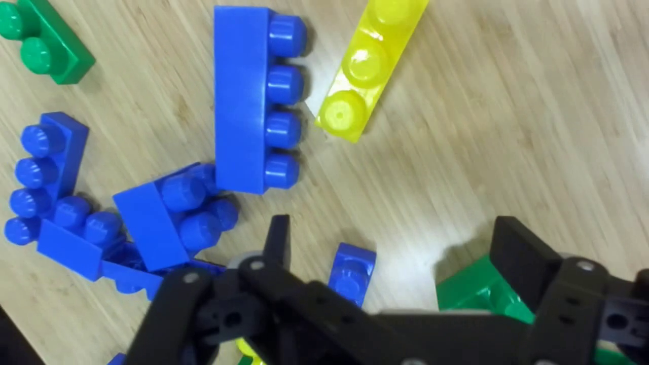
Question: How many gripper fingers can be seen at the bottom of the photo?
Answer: There are two gripper fingers.

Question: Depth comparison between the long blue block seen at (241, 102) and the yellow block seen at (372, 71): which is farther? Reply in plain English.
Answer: Between the long blue block seen at (241, 102) and the yellow block seen at (372, 71), the more distant from the lens is the long blue block.

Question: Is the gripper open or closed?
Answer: It is open.

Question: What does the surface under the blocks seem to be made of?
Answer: Light-coloured wood.

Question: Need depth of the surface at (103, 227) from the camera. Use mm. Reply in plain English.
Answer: The surface at (103, 227) appears at a camera distance of 329 mm.

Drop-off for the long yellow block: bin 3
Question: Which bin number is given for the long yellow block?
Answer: The long yellow block should go in bin 3.

